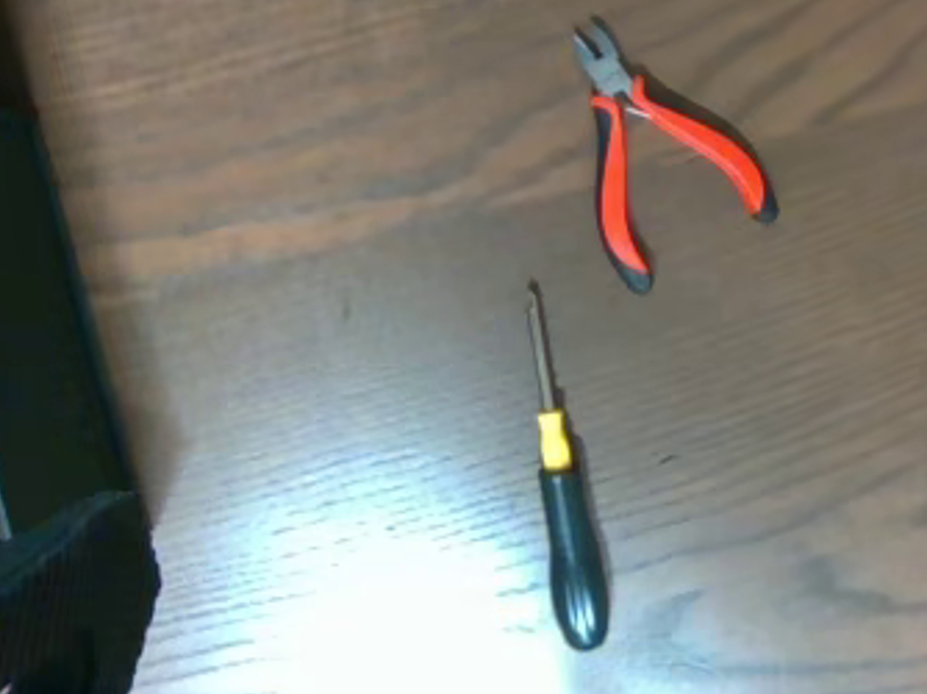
[request] Tell me the sideways offset of the red pliers at column 628, row 92 relative to the end effector. Tell me briefly.
[reply] Estimate: 2.0 cm to the right.
[request] Along the gripper's forward direction, how far do the fingertips have left to the red pliers at column 628, row 92? Tell me briefly.
[reply] Approx. 28.5 cm.
[request] What is the forward (approach-axis) distance from the jaw tips to the screwdriver at column 578, row 564? Tell me briefly.
[reply] Approx. 20.9 cm.
